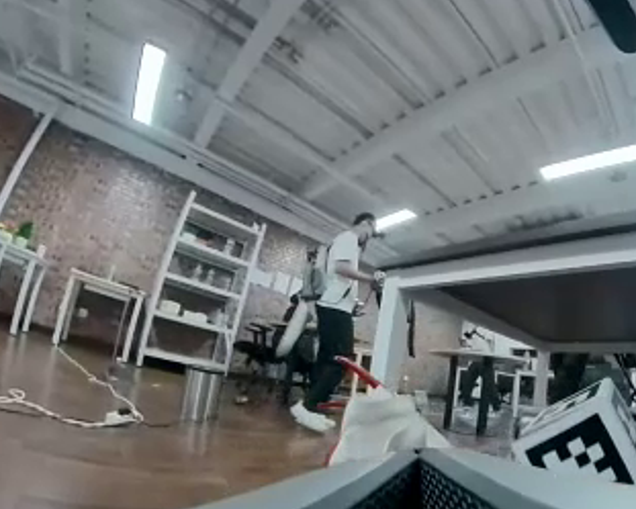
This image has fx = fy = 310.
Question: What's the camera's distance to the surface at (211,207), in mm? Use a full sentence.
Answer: From where the picture was taken, the surface at (211,207) is about 4667 mm away.

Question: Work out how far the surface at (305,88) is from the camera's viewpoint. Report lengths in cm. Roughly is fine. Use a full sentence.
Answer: The surface at (305,88) lies at roughly 323 cm from the camera.

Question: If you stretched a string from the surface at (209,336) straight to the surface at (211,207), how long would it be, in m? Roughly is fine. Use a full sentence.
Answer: Between the surface at (209,336) and the surface at (211,207), the distance is 1.80 m.

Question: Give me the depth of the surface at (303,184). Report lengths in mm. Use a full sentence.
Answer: The z-distance from the camera to the surface at (303,184) is 4954 mm.

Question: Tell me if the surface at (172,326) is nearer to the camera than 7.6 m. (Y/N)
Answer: Y

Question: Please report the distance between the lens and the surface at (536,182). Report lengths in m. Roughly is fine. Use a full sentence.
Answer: The surface at (536,182) has a depth from the camera of 3.28 m.

